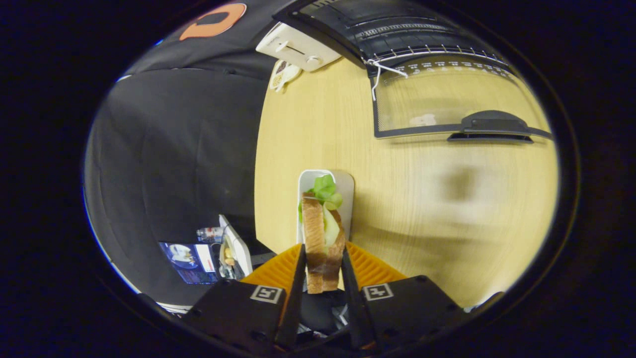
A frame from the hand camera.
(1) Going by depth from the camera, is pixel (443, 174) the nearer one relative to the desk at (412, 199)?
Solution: yep
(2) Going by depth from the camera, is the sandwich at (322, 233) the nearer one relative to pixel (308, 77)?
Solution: yep
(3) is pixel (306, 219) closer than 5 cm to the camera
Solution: nope
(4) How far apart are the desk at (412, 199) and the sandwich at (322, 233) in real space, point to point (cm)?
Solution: Roughly 12.6 cm.
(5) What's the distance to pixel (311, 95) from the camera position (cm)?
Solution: Looks like 29.8 cm.
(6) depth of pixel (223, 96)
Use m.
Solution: That's 0.656 m.
